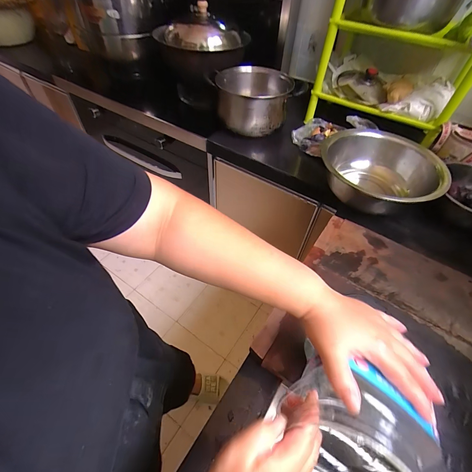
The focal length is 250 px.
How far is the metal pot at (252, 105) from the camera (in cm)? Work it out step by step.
Edges: (211, 84), (308, 84)
Physical span: about 33.6 cm
Span in pixels = 308 - 211 = 97 px
Depth = focal length * physical span / span in pixels = 250 * 33.6 / 97 = 86.6 cm
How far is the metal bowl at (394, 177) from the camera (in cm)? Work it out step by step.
Edges: (327, 173), (450, 173)
Physical span: about 33.5 cm
Span in pixels = 450 - 327 = 123 px
Depth = focal length * physical span / span in pixels = 250 * 33.5 / 123 = 68.1 cm
